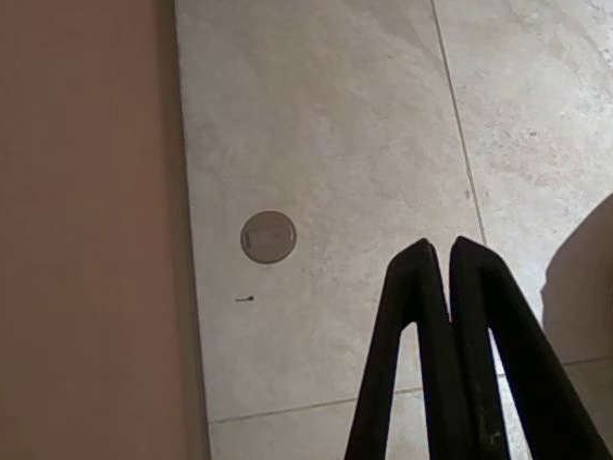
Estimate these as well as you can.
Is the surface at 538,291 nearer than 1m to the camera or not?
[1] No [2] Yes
2

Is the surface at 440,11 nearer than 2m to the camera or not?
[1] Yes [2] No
1

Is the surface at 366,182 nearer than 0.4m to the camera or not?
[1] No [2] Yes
1

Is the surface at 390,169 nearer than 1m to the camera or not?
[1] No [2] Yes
2

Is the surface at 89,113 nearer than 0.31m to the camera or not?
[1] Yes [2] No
2

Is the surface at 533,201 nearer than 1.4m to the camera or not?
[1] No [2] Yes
2

